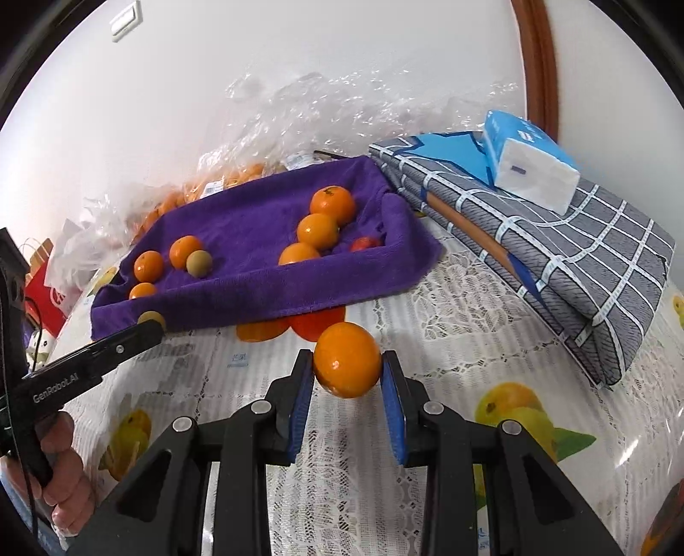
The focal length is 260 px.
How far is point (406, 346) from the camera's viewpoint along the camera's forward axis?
0.148 meters

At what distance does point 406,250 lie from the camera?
0.161m

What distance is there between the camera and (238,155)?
15.33 inches

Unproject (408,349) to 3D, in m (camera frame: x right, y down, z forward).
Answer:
(0.035, 0.034, 0.146)

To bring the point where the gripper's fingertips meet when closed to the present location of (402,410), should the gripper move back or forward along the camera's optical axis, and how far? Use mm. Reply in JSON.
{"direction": "back", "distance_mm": 55}

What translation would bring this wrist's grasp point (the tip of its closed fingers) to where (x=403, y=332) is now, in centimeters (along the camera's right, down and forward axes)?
(3.3, -1.1, 2.6)

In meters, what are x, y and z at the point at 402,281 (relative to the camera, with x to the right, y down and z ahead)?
(0.036, -0.006, 0.168)

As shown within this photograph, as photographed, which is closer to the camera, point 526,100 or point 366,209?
point 366,209

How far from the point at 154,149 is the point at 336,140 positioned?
1.341ft

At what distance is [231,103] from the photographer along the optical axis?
0.361 metres

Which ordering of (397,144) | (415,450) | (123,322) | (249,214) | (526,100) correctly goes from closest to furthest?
(415,450)
(123,322)
(397,144)
(249,214)
(526,100)

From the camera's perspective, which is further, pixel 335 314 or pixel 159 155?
pixel 159 155

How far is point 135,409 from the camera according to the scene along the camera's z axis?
13.9 cm

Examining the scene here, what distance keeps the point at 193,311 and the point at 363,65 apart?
18.29 inches

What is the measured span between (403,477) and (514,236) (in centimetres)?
15.0

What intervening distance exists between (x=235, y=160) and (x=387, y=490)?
0.484 m

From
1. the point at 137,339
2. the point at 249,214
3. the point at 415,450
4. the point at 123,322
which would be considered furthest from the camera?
the point at 249,214

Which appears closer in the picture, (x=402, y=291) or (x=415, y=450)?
(x=415, y=450)

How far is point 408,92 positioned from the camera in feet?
1.158

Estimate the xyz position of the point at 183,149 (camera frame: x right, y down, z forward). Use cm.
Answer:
(-33.5, -28.8, 40.5)

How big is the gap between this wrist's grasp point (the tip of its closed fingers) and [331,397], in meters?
0.024

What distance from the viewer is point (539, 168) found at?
0.173 metres

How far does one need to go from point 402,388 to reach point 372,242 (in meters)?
0.121

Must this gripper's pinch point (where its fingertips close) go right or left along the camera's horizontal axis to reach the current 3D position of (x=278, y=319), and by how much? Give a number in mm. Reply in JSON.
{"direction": "left", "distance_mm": 50}

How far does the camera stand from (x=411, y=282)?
0.173 meters

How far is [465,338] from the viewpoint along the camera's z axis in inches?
5.60

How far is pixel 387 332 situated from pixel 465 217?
0.106 meters
